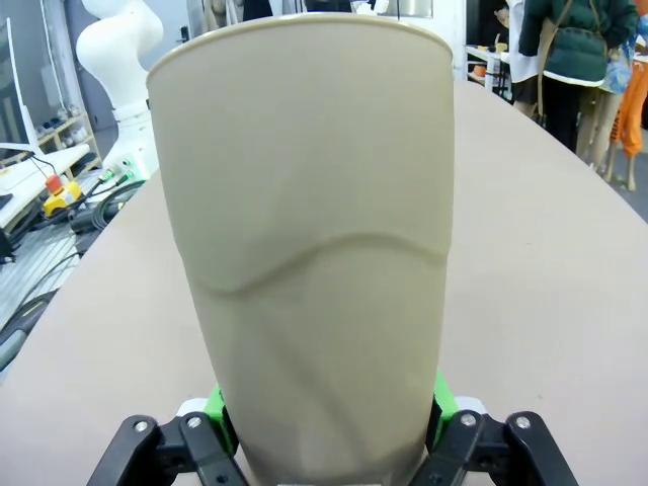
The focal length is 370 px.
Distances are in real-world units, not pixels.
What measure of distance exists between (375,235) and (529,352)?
0.590ft

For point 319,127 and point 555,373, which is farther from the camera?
point 555,373

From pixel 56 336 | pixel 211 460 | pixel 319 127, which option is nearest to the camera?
pixel 319 127

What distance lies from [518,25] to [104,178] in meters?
1.980

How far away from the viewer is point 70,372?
0.205 metres

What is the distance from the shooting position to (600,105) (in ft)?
4.771

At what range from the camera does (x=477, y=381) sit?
186 millimetres

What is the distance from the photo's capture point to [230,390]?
0.092 meters

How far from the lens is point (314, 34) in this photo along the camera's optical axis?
0.055m

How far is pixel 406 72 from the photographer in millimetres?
63

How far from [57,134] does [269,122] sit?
334.9cm

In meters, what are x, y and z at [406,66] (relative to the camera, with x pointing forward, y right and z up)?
(0.062, 0.015, 0.037)

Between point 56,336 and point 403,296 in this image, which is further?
point 56,336

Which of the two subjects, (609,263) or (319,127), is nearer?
(319,127)

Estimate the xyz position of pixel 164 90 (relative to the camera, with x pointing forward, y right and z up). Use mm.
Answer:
(65, -33, 35)

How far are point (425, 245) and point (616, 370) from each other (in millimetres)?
200

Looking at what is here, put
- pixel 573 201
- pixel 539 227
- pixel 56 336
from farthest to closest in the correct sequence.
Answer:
1. pixel 573 201
2. pixel 539 227
3. pixel 56 336

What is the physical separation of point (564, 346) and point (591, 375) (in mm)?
27

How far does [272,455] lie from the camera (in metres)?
0.094

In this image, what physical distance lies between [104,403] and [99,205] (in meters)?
0.584

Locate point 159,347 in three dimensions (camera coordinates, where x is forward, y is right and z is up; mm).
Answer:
(222, -111, -59)

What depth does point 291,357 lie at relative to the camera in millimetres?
78

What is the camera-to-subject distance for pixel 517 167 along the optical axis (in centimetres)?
39.1
